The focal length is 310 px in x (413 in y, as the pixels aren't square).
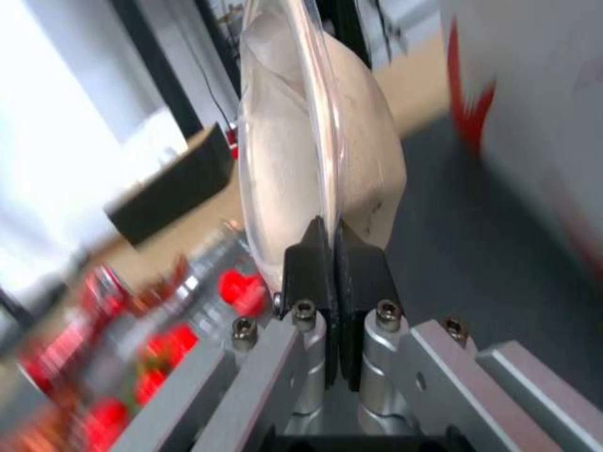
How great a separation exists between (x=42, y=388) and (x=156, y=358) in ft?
0.736

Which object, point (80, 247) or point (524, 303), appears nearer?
point (524, 303)

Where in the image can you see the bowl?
[296,144]

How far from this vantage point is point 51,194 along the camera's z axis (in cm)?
66.1

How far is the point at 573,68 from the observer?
0.122 meters

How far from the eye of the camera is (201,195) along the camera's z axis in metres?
0.567

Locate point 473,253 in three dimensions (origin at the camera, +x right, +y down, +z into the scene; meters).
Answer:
(0.128, 0.014, 0.227)

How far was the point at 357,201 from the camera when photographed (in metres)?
0.153

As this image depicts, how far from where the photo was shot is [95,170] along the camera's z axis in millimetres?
619

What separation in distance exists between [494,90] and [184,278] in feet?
1.154

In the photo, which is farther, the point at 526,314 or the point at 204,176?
the point at 204,176

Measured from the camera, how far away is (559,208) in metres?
0.160

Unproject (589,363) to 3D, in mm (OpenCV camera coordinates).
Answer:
(145, 52, 154)

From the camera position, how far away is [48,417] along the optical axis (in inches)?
12.10

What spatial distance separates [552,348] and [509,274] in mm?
46

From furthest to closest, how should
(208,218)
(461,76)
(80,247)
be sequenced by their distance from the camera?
(80,247) > (208,218) > (461,76)

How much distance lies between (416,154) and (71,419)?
1.320 feet

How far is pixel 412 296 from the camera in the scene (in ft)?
0.752
